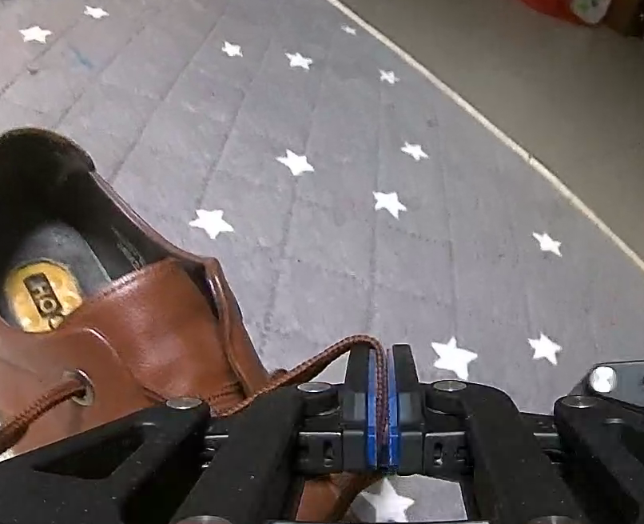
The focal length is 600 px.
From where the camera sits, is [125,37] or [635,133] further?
[635,133]

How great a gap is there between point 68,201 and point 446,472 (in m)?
0.208

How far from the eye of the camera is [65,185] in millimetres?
240

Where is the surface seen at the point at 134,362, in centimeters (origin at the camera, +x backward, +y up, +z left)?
(-17.5, -3.1, 5.7)

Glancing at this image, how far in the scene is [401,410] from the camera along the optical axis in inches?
4.25

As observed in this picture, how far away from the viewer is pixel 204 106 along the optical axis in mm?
417

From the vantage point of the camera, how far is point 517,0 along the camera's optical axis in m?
3.349

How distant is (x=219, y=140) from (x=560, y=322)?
0.259 m

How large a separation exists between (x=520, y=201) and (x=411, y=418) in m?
0.387

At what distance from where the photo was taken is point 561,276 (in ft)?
1.336

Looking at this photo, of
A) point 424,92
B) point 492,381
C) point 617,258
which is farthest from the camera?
point 424,92

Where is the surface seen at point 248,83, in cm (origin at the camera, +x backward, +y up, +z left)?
(-45.5, 13.9, 6.0)

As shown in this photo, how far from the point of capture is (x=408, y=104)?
0.510 meters

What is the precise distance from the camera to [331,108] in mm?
466

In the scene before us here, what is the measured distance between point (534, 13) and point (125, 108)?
11.503 ft

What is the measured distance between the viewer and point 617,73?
3060 millimetres

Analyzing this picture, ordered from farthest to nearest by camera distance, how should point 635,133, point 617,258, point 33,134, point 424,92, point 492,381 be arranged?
point 635,133, point 424,92, point 617,258, point 492,381, point 33,134

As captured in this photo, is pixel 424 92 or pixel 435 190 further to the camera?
pixel 424 92

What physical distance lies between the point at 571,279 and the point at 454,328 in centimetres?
12.4

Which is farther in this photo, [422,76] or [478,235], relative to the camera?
[422,76]

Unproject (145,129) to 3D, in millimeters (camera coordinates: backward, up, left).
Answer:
(-381, 86, 119)

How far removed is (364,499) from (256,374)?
104mm

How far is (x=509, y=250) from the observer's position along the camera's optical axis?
410 mm
